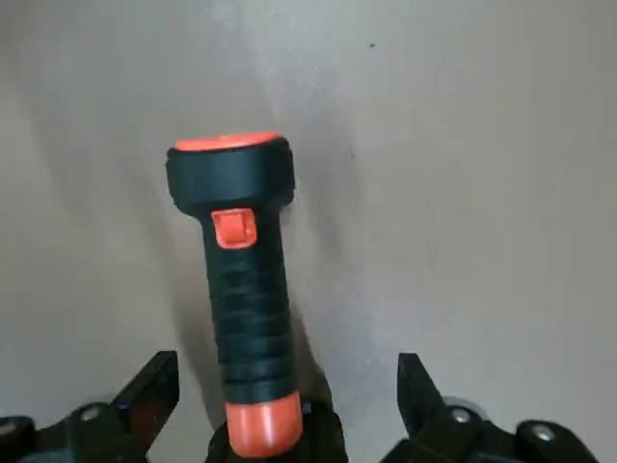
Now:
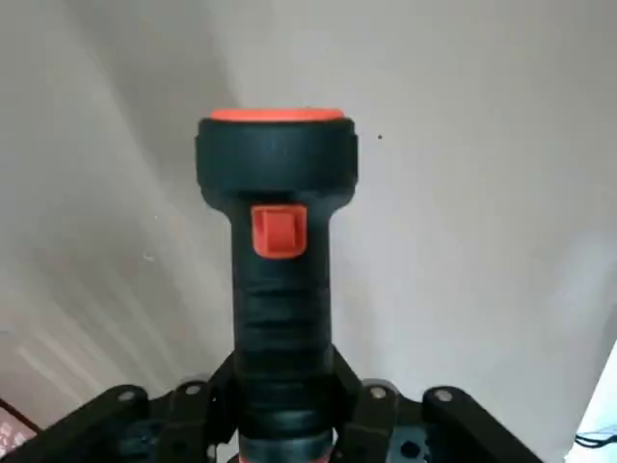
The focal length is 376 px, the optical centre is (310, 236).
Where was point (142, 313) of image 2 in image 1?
out of view
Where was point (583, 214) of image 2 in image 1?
out of view
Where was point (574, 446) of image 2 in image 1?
out of view
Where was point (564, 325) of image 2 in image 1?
out of view
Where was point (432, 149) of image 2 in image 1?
out of view
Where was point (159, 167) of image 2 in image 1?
out of view
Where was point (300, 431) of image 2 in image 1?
moved
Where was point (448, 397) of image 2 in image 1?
on the gripper
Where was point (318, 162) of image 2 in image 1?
moved
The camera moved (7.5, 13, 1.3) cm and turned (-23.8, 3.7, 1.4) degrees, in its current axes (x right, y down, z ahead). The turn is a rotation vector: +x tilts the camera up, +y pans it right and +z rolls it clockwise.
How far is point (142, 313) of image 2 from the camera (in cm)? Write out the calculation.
Same point in image 1: out of view, so can't triangulate
Depth by eye ≈ 36.2 cm
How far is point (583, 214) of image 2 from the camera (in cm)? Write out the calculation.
Same point in image 1: out of view, so can't triangulate
Depth by eye ≈ 35.7 cm
